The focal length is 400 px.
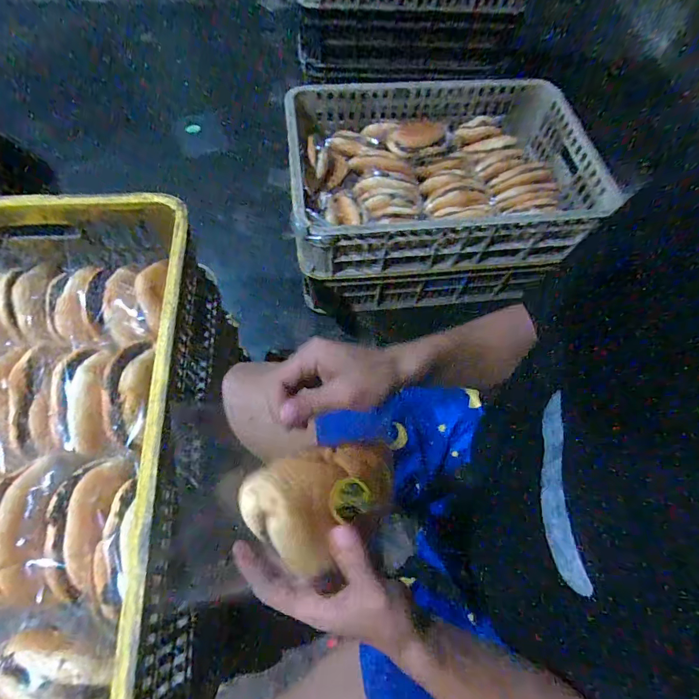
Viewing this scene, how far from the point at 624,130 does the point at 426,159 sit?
361 mm

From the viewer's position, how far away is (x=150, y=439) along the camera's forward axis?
382 millimetres

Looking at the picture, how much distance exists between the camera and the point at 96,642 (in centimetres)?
37.2

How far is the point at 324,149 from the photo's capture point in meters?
0.83

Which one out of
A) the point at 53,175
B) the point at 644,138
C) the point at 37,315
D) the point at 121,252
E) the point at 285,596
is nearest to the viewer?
the point at 285,596

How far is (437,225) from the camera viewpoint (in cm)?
71.0

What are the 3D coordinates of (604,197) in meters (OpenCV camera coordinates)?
(0.504, -0.300, 0.795)

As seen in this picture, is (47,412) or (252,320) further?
(252,320)

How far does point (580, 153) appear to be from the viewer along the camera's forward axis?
874mm

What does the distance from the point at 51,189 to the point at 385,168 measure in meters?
0.84

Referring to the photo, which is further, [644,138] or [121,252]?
[644,138]

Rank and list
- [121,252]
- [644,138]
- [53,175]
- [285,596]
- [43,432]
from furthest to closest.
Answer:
1. [53,175]
2. [644,138]
3. [121,252]
4. [43,432]
5. [285,596]

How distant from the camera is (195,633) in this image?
42.6cm

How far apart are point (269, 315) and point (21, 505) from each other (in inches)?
24.99

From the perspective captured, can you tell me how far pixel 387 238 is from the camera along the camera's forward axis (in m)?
0.72

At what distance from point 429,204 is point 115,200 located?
0.58 m

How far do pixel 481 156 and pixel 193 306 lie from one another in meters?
0.73

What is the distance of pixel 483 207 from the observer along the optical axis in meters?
0.84

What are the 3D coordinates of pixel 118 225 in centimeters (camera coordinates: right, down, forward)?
(-30.9, -16.7, 53.8)

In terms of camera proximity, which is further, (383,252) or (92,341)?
(383,252)

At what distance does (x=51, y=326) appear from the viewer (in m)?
0.52

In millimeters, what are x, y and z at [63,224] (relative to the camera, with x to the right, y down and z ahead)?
(-376, -164, 528)

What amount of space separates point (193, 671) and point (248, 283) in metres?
0.73
